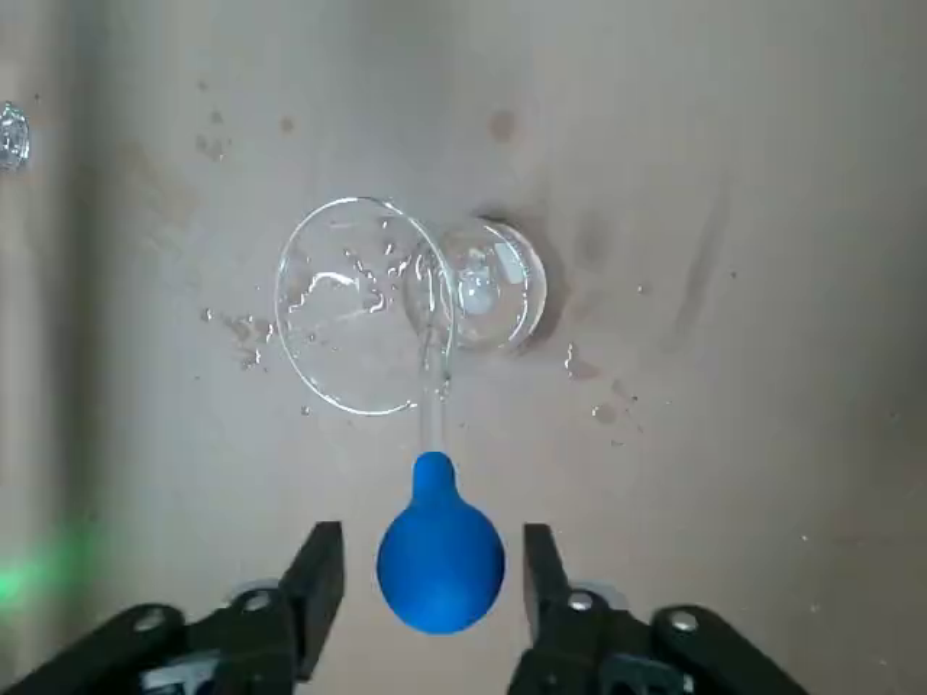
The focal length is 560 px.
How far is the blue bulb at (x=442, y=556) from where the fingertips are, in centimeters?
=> 2.0cm.
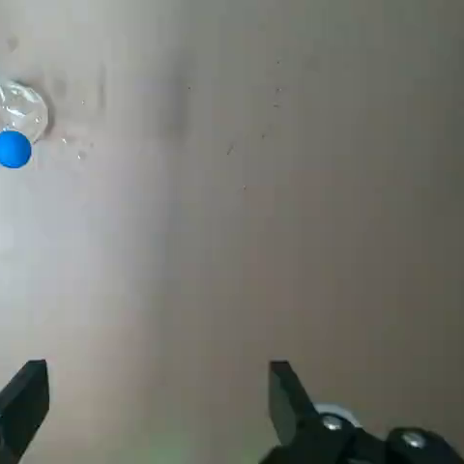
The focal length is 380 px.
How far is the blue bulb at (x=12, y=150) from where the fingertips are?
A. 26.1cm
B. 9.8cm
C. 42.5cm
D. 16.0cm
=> A
